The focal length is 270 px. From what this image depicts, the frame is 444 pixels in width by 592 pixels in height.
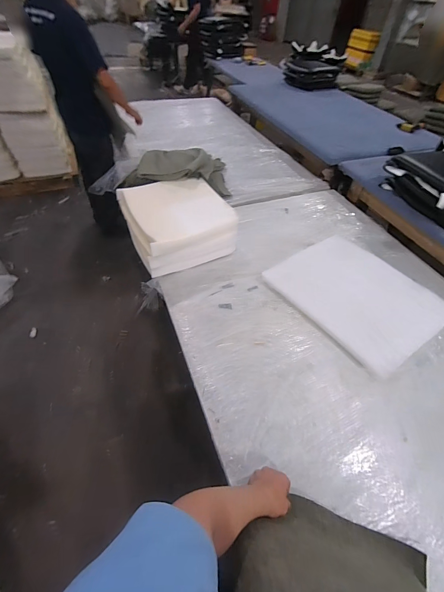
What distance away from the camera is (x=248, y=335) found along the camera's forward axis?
0.972m

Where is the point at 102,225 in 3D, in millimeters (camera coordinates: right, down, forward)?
(-906, -532, 2055)

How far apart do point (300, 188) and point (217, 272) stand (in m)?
0.891

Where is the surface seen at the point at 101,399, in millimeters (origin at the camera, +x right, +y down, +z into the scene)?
(-633, 545, 1421)

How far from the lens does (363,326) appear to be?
1001mm

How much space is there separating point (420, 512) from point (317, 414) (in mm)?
308

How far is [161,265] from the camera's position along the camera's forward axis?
3.561ft

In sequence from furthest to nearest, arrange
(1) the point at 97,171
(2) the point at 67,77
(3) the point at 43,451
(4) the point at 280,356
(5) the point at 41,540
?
(1) the point at 97,171 → (2) the point at 67,77 → (3) the point at 43,451 → (5) the point at 41,540 → (4) the point at 280,356

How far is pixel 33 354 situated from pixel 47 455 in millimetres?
545

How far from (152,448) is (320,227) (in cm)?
134.2

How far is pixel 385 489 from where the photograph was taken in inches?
27.24

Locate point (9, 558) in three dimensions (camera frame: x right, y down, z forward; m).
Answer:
(-0.785, 0.966, 0.999)

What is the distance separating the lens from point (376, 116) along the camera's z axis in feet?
7.142

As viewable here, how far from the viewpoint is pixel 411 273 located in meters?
1.228

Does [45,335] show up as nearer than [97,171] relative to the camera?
Yes

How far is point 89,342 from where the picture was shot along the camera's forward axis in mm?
1645

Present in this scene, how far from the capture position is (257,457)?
73.3 cm

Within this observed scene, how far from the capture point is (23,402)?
1.310 meters

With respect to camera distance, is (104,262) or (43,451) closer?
(43,451)

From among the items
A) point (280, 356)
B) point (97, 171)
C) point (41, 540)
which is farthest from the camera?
point (97, 171)

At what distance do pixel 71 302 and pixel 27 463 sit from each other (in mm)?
961

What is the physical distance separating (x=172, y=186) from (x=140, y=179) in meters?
0.167

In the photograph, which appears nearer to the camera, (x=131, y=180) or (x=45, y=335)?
(x=131, y=180)
